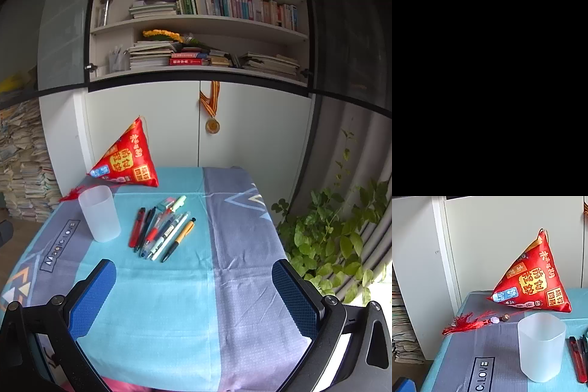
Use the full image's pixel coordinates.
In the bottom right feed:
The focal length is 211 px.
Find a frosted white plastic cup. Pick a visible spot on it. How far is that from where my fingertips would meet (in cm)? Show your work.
Where the fingertips would meet: pixel (506, 373), depth ≈ 13.1 cm
Frosted white plastic cup: pixel (541, 347), depth ≈ 30.3 cm
Ahead = object depth − fingertip depth = 30.3 − 13.1 = 17.2 cm
Right of the fingertips ≈ 5.2 cm
Down from the fingertips ≈ 0.7 cm
Straight-line distance = √(ahead² + right² + down²) = √(17.2² + 5.2² + 0.7²) = 18.0 cm
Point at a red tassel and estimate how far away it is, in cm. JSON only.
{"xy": [467, 322], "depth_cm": 50.4}
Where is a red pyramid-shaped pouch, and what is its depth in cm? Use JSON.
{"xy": [533, 282], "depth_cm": 47.0}
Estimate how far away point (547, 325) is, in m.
0.350
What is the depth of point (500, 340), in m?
0.446
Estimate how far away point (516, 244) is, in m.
0.761
